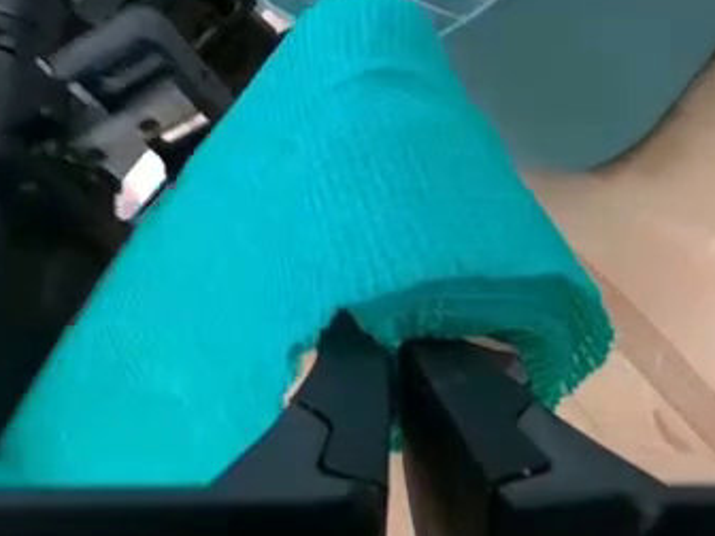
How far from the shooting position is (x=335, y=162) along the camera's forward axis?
0.117 m

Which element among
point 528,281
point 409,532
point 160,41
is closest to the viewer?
point 528,281

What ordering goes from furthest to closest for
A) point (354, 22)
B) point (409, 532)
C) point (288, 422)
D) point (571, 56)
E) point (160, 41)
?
point (409, 532) → point (571, 56) → point (160, 41) → point (354, 22) → point (288, 422)

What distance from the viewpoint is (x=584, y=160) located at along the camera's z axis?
28.8cm

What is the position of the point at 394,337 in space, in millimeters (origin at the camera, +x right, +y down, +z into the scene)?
(5, 9, 91)

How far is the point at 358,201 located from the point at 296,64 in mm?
45

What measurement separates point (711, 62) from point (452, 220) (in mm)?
239

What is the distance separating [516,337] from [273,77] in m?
0.075

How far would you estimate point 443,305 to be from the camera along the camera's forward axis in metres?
0.096

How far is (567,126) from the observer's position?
0.266 m

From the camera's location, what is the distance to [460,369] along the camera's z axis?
0.082m

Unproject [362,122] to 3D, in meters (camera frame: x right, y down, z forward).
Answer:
(0.001, -0.026, 0.121)

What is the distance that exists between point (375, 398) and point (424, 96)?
7.1 centimetres

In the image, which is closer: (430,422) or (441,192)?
(430,422)

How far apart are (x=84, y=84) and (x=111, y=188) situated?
0.030 m

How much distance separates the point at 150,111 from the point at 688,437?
0.200m

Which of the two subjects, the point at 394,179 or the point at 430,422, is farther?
the point at 394,179

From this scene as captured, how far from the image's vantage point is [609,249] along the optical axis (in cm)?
28.2

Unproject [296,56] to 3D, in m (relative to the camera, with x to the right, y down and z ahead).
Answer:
(-0.013, -0.044, 0.140)

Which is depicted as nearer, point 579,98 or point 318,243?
point 318,243

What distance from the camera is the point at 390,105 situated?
0.405ft

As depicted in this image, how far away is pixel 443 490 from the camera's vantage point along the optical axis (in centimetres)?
7.8

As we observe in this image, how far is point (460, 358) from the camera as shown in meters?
0.085
